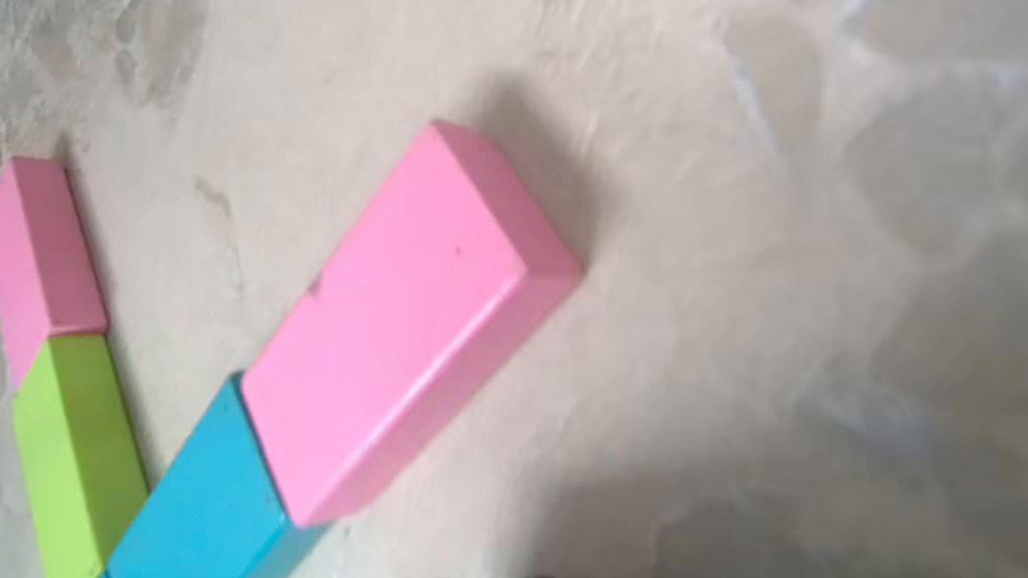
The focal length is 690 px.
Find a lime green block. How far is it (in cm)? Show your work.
Pixel: (75, 433)
Endpoints: (56, 338), (103, 571)
Apparent size = √((103 − 56)² + (571 − 338)²) = 238 px
Actual size ≈ 5.8 cm
Distance from the camera = focal length × actual size ÷ apparent size = 690 × 5.8 ÷ 238 = 16.8 cm
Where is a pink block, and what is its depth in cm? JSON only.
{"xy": [452, 266], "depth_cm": 9.7}
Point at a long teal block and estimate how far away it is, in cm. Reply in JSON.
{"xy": [212, 548], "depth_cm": 12.7}
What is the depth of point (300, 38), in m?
0.147
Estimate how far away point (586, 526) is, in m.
0.097
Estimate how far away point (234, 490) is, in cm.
12.4
